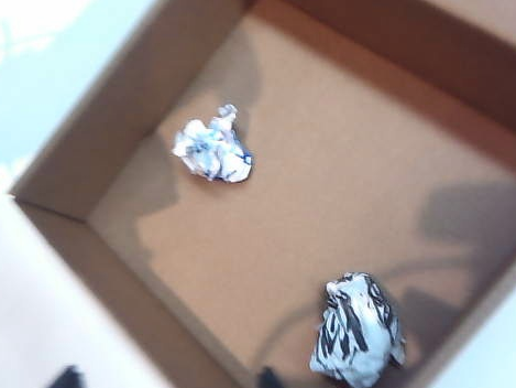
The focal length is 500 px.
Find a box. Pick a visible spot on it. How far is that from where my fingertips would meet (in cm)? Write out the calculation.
Where the fingertips would meet: pixel (172, 386), depth ≈ 9.6 cm
Box: pixel (403, 127), depth ≈ 25.4 cm
Forward = object depth − fingertip depth = 25.4 − 9.6 = 15.8 cm
Right of the fingertips ≈ 10.2 cm
Down from the fingertips ≈ -6.9 cm
Straight-line distance = √(forward² + right² + down²) = √(15.8² + 10.2² + (-6.9)²) = 20.0 cm
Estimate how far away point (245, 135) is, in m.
0.29
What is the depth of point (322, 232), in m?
0.26
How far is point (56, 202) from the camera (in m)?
0.28
